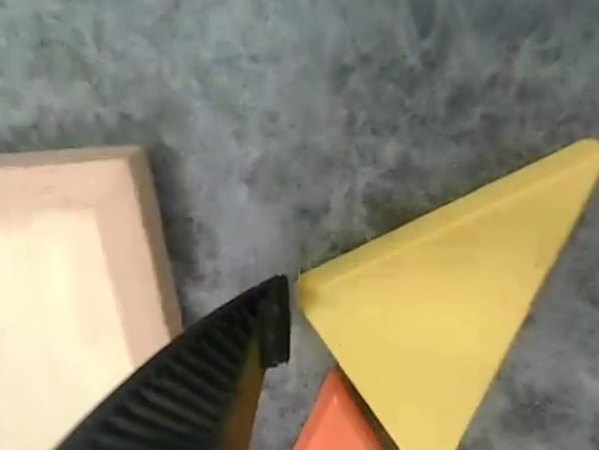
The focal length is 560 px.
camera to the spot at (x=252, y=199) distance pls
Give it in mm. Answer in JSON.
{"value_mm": 120}
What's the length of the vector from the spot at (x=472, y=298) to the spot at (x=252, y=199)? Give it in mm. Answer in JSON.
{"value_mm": 51}
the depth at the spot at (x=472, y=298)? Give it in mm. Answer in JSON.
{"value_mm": 114}
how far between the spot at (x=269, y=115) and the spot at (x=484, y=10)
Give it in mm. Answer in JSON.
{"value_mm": 46}
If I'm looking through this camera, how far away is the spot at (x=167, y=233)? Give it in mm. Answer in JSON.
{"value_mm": 125}
